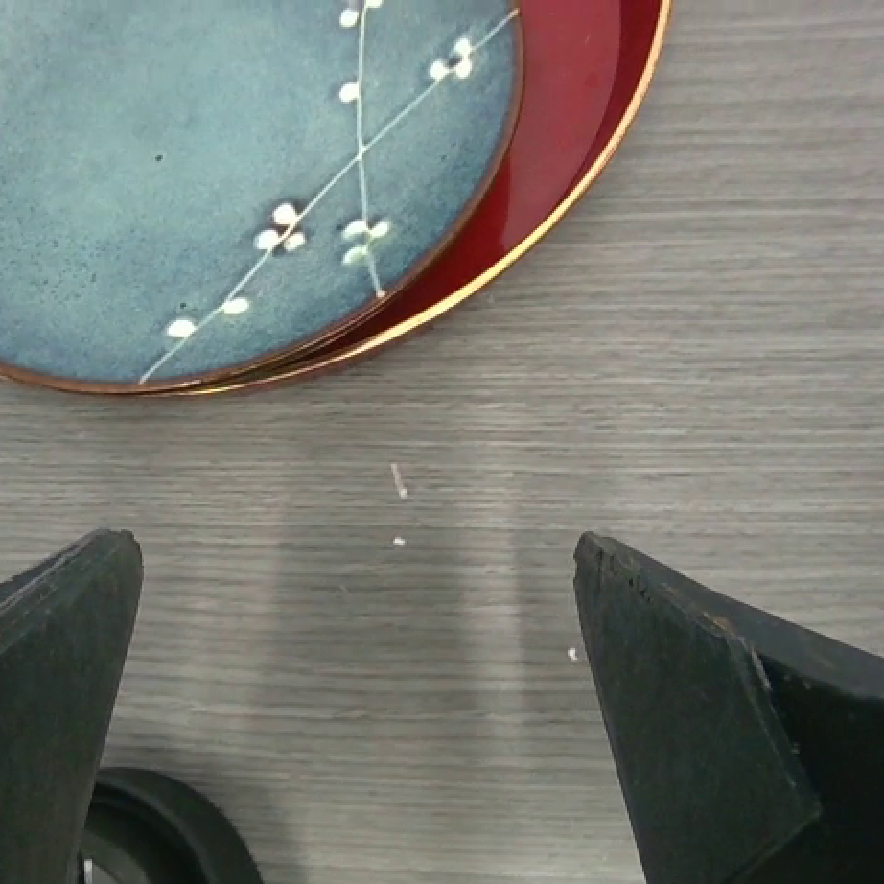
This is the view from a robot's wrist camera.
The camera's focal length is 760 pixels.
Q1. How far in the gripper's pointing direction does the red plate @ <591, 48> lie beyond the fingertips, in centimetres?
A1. Something like 18.0 centimetres.

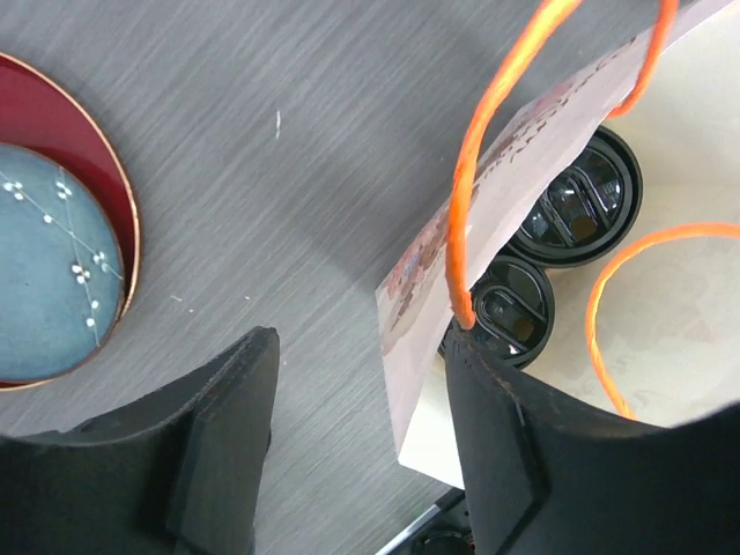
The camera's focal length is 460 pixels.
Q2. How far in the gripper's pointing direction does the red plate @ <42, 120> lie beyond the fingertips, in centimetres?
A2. Something like 27.4 centimetres.

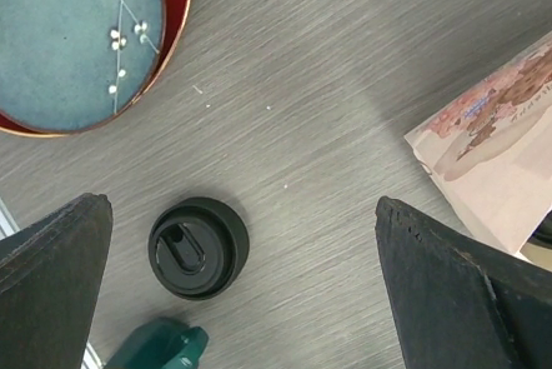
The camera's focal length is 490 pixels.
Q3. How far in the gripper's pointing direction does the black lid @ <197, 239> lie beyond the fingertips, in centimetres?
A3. Something like 12.8 centimetres.

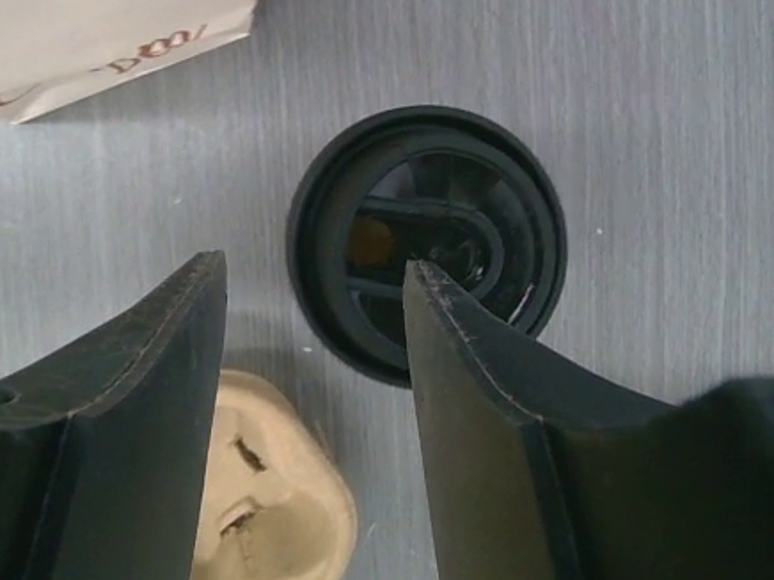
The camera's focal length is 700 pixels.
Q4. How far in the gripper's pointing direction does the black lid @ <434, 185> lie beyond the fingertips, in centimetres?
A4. Something like 5.1 centimetres.

